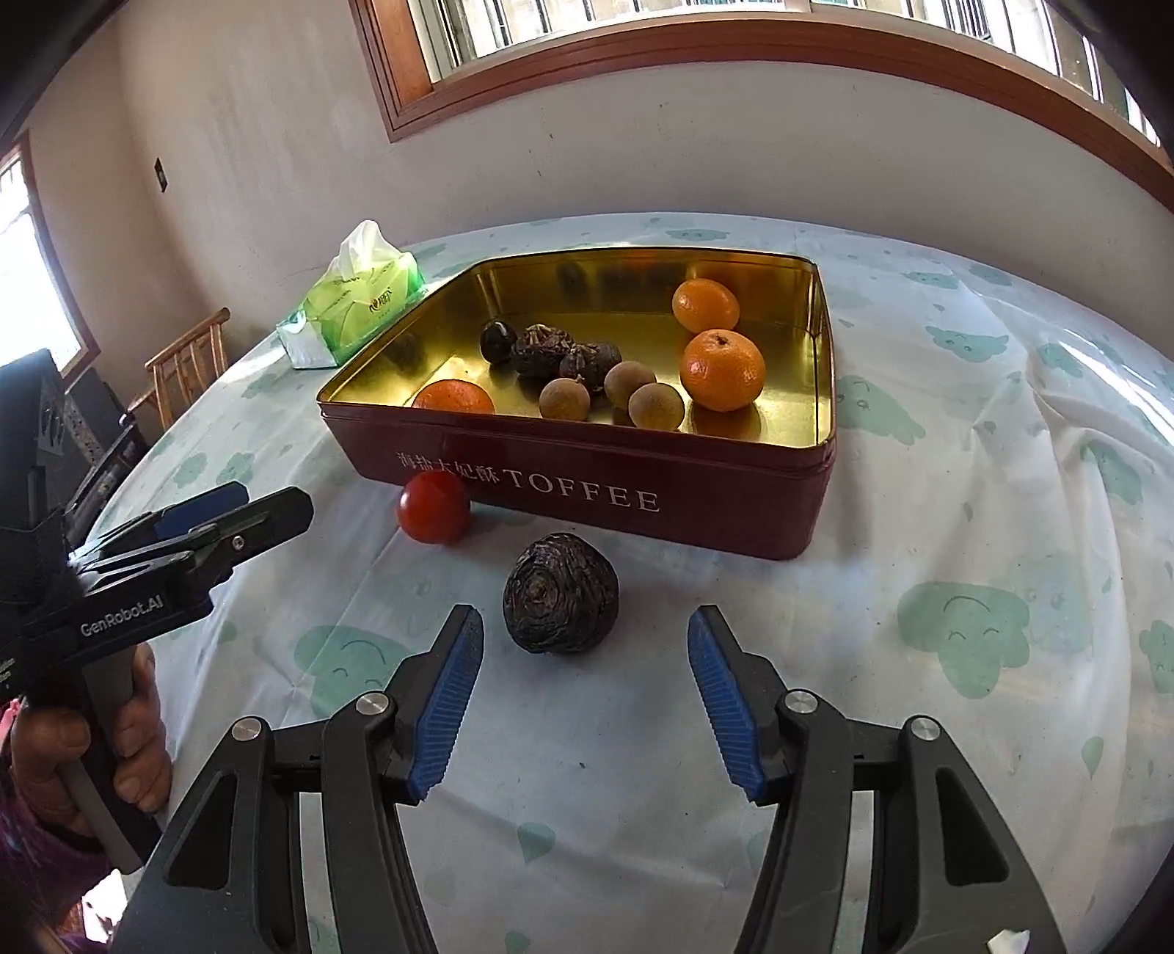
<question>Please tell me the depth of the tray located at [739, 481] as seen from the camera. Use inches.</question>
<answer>around 5 in</answer>
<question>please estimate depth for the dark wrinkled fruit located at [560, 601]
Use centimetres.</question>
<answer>around 13 cm</answer>
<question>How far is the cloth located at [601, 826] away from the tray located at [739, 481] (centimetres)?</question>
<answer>around 11 cm</answer>
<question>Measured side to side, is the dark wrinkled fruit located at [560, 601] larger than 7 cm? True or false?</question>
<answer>false</answer>
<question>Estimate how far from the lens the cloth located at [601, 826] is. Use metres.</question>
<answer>around 0.10 m</answer>
